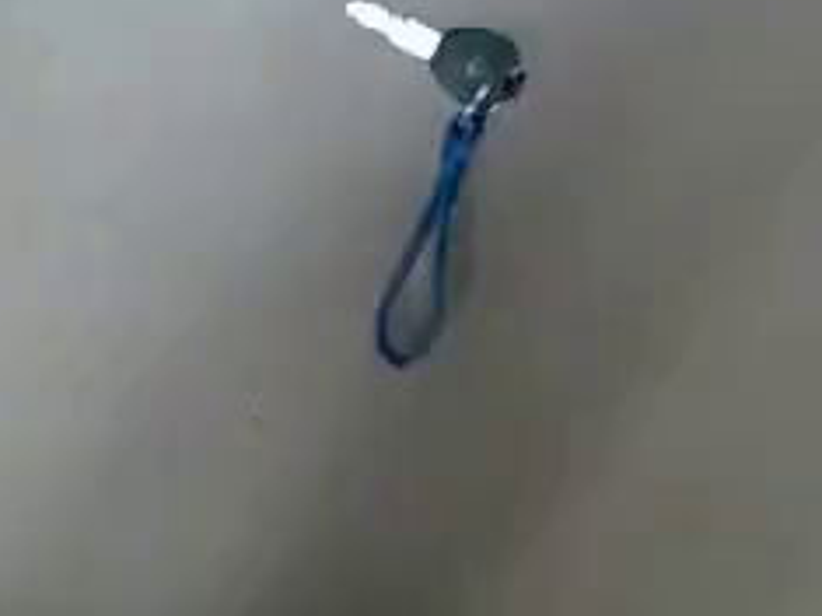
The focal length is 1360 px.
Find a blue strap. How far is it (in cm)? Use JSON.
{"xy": [431, 232], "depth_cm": 49.7}
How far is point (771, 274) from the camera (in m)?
0.506
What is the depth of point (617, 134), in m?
0.491
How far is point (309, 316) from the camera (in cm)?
50.3
